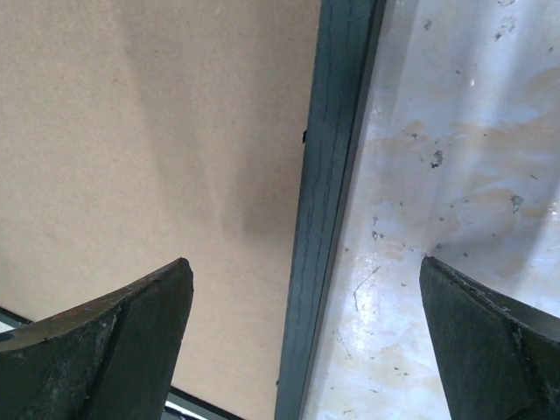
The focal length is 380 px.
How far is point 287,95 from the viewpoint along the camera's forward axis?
0.14 meters

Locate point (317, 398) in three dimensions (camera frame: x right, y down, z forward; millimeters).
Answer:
(23, 115, 228)

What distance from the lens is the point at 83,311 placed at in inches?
3.75

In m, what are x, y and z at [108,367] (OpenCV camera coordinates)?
(-0.039, 0.036, 0.090)

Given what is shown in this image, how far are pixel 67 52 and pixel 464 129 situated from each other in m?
0.16

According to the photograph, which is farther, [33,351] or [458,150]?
[458,150]

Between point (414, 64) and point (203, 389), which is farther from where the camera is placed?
point (203, 389)

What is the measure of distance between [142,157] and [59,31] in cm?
5.8

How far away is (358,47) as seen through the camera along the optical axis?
0.369 ft

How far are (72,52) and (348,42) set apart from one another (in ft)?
0.39

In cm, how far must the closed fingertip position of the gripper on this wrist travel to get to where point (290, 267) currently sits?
3.0

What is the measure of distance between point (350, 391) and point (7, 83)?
0.775 feet

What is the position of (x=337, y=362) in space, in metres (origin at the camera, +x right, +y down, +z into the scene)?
(0.031, 0.083, 0.202)

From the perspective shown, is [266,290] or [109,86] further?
[266,290]

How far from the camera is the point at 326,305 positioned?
182 millimetres

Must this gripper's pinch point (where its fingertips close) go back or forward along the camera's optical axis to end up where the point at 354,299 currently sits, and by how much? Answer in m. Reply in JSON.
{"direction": "forward", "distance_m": 0.024}

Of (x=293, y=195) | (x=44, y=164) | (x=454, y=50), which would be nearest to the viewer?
(x=454, y=50)

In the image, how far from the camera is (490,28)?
3.89 inches

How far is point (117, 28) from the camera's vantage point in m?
0.15

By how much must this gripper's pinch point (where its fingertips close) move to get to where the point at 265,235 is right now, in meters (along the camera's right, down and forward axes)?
(-0.017, -0.010, 0.026)

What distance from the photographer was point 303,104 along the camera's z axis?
135 mm

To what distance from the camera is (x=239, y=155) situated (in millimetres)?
158

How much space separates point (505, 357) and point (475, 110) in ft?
0.23

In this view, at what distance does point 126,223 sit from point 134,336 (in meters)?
0.12

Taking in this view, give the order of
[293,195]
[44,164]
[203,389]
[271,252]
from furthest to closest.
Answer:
[203,389] → [44,164] → [271,252] → [293,195]

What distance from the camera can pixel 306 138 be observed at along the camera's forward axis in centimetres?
13.8

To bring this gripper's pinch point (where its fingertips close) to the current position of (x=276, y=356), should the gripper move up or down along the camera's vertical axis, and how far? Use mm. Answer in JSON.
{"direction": "down", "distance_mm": 64}
